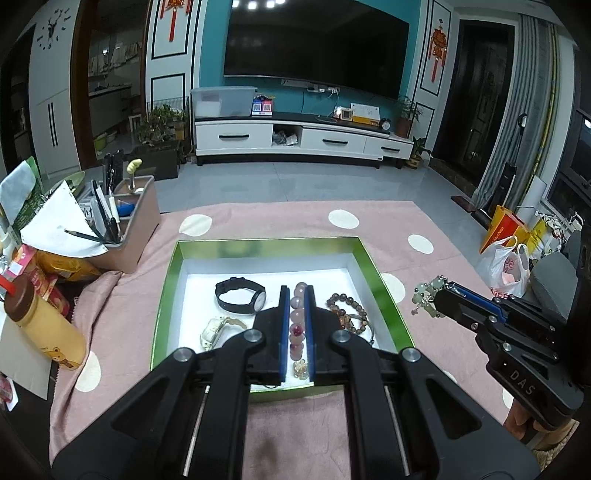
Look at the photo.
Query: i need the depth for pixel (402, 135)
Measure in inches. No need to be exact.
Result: 80 inches
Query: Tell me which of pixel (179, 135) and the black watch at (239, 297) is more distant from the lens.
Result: pixel (179, 135)
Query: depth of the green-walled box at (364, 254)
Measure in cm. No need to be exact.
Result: 33 centimeters
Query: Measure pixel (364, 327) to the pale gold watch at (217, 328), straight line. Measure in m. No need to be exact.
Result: 0.20 meters
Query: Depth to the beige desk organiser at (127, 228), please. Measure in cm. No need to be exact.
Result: 30 centimeters
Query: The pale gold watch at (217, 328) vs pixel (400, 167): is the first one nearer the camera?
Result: yep
